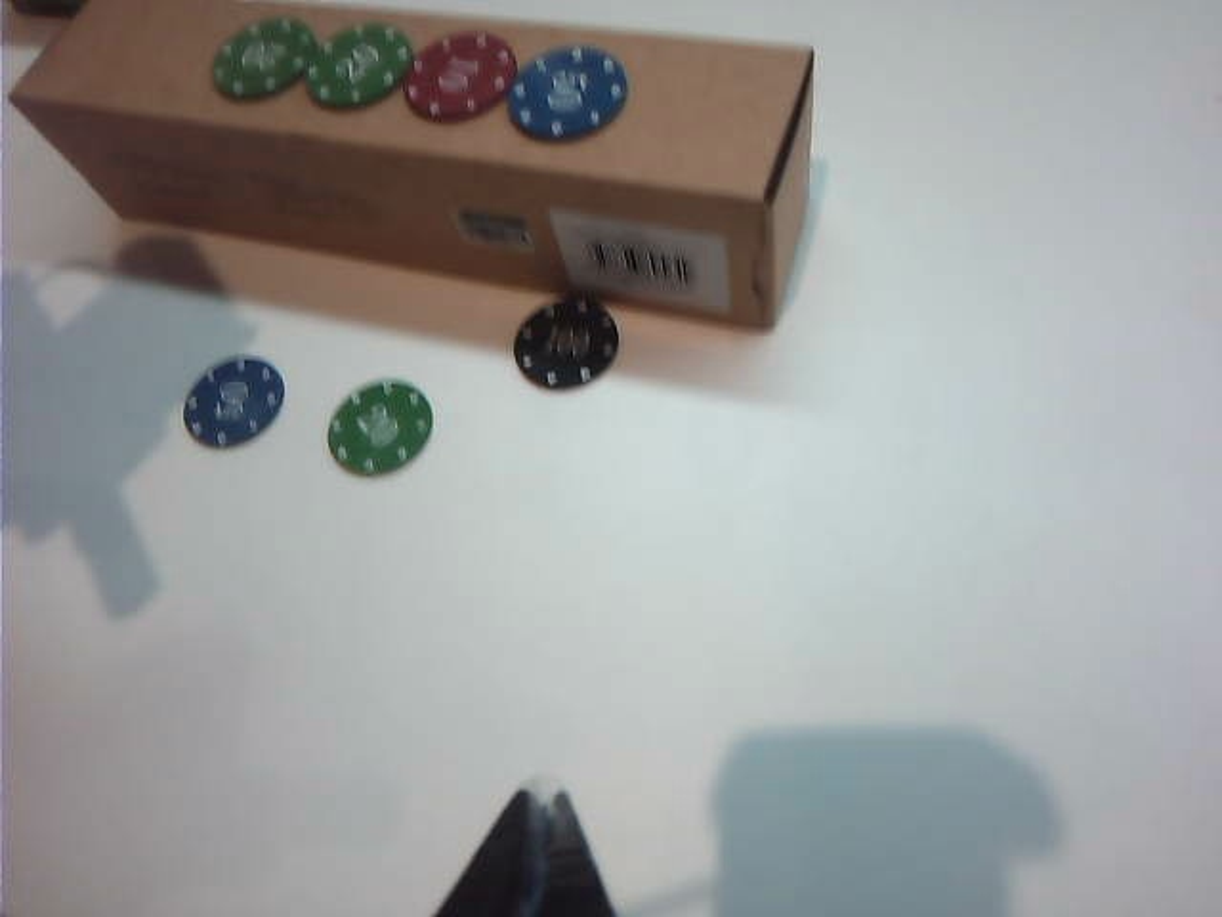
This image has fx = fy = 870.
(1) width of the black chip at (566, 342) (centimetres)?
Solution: The black chip at (566, 342) measures 3.8 cm across.
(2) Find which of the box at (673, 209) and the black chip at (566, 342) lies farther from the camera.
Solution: Between the box at (673, 209) and the black chip at (566, 342), the greater distance from the camera belongs to the black chip.
